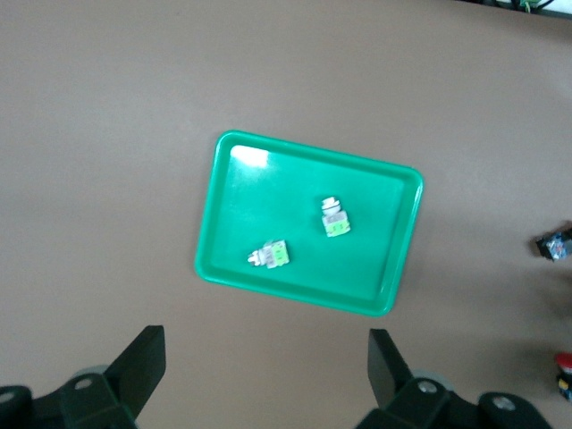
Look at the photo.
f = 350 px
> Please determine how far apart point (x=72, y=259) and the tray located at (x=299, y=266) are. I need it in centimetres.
40
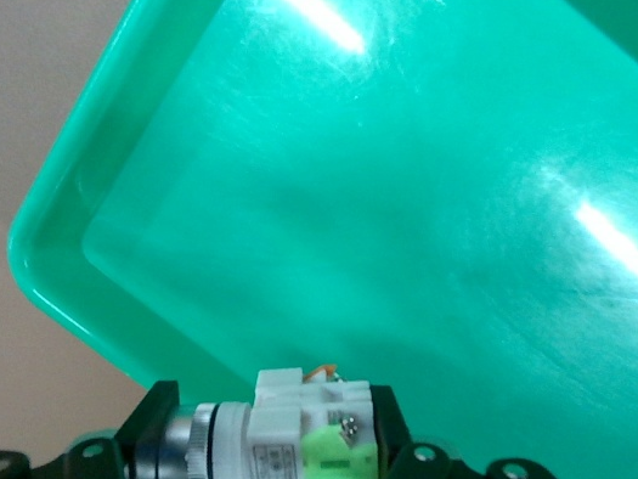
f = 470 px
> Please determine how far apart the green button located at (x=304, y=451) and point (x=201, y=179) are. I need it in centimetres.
13
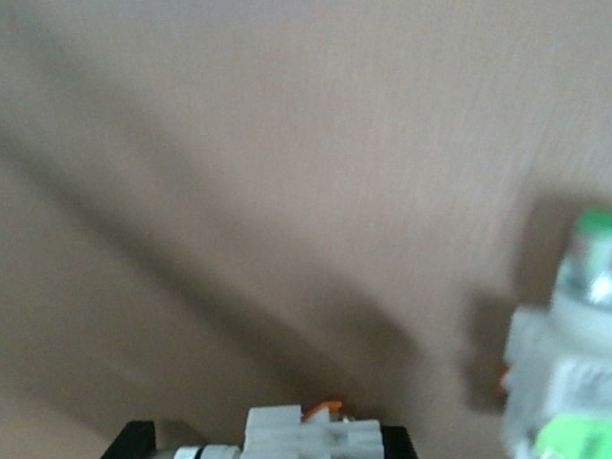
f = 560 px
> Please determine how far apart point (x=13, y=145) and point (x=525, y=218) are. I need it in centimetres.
13
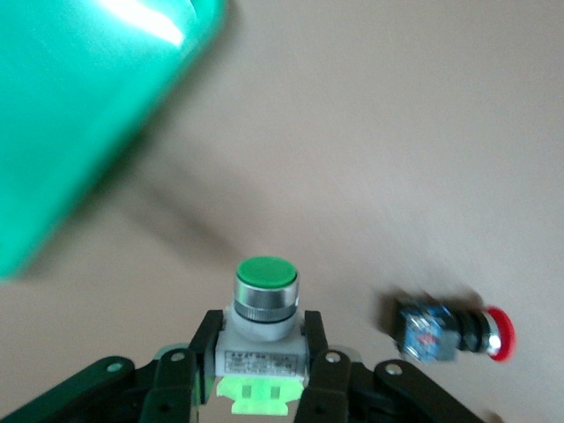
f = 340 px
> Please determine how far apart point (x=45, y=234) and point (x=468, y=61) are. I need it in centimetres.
30
